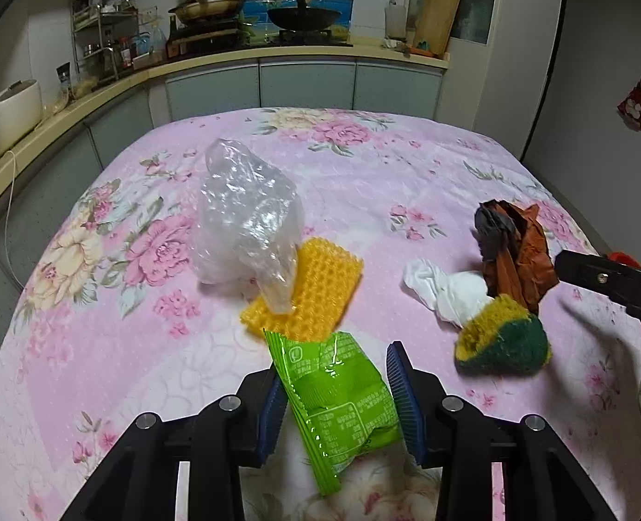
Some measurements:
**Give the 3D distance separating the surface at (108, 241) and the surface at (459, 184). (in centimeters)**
about 37 centimeters

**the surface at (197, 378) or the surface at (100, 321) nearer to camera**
the surface at (197, 378)

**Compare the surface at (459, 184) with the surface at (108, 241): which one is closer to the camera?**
the surface at (108, 241)

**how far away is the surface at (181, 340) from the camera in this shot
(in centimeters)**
about 16 centimeters

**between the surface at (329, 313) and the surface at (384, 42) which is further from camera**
the surface at (384, 42)

